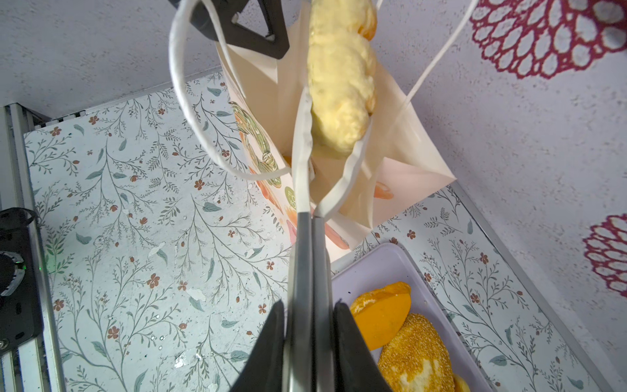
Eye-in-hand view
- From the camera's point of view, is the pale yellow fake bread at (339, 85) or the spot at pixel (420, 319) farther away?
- The spot at pixel (420, 319)
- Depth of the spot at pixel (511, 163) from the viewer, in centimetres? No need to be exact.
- Approximately 40 centimetres
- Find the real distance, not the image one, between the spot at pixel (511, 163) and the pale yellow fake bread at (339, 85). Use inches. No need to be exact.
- Approximately 17 inches
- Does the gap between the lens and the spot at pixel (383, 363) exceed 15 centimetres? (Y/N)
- Y
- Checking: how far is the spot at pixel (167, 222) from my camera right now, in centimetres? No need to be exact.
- Approximately 38 centimetres
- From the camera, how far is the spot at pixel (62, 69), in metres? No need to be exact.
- Approximately 0.42 metres
